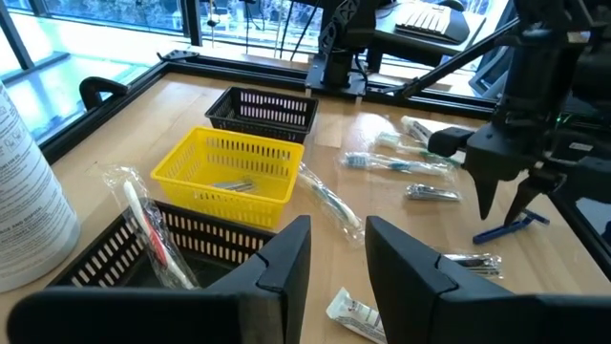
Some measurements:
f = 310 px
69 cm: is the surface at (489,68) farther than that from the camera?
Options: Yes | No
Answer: Yes
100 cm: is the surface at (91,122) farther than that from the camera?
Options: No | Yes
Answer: No
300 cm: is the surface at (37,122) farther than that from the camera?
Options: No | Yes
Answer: No
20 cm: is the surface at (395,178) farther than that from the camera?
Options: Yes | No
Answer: Yes
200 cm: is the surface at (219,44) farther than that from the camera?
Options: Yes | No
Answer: Yes
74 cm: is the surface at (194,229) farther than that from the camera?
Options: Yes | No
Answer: No
